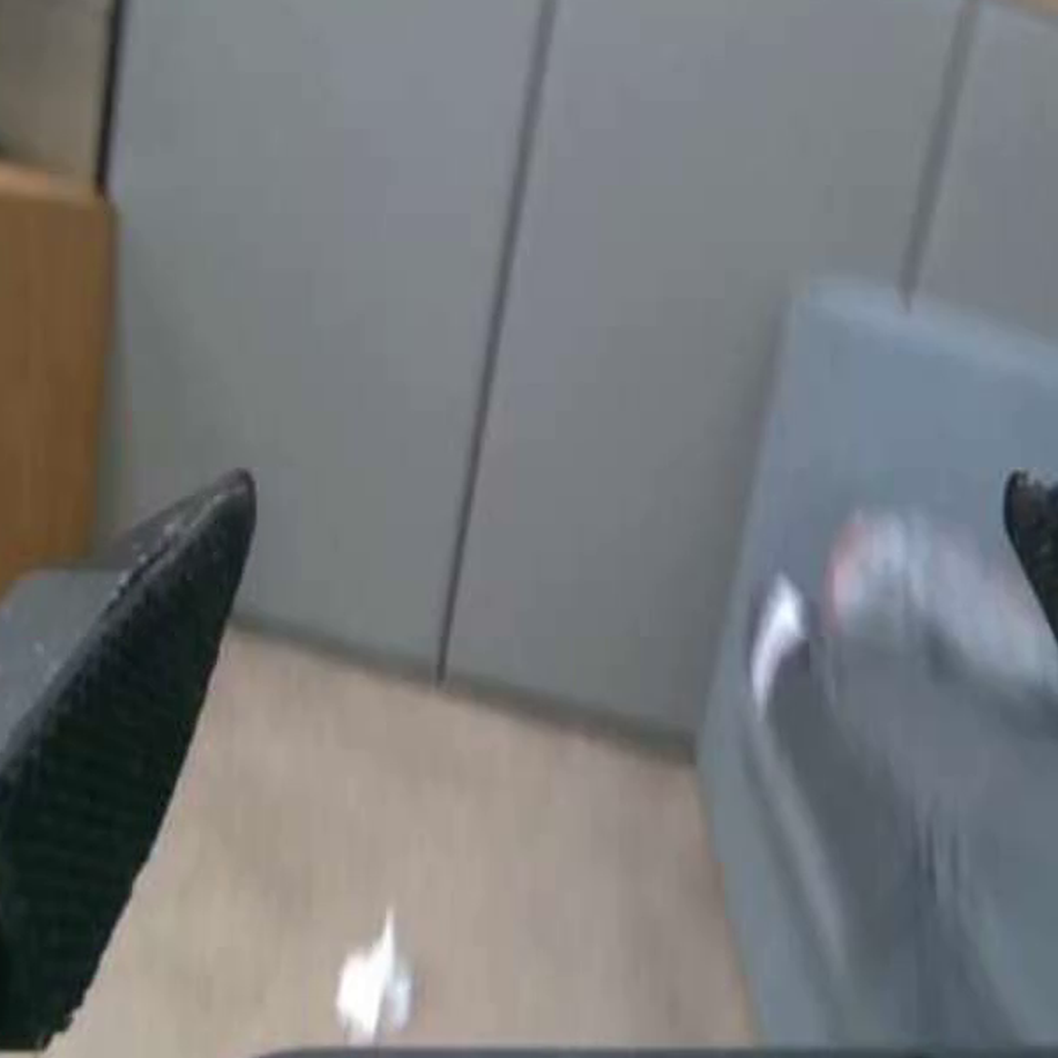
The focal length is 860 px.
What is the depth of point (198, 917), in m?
0.812
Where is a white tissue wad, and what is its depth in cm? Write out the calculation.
Location: (372, 984)
Edge pixels: (339, 976), (413, 976)
Apparent size = 413 - 339 = 74 px
Physical size ≈ 7.1 cm
Distance = focal length * physical size / apparent size = 860 * 7.1 / 74 = 82.5 cm
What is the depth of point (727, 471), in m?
1.337
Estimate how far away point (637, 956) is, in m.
0.969
